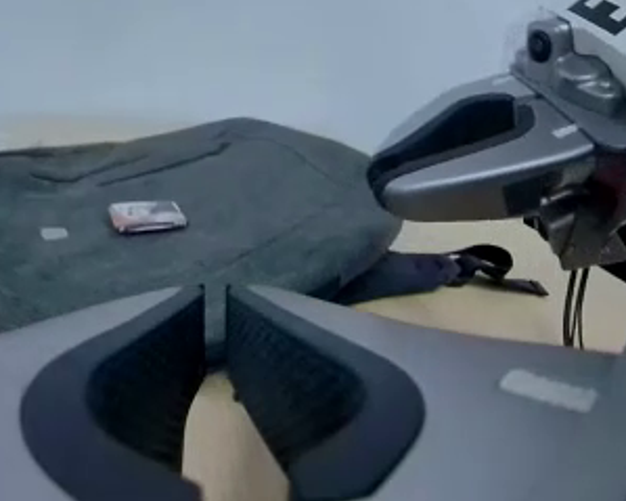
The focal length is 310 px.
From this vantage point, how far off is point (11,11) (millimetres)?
405 mm.

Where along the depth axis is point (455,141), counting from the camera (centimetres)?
18.6 cm.

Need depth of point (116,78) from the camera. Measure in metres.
0.639 m.

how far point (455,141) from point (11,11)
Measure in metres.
1.017 m.

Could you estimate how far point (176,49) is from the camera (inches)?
26.1 in.

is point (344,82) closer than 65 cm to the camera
No.

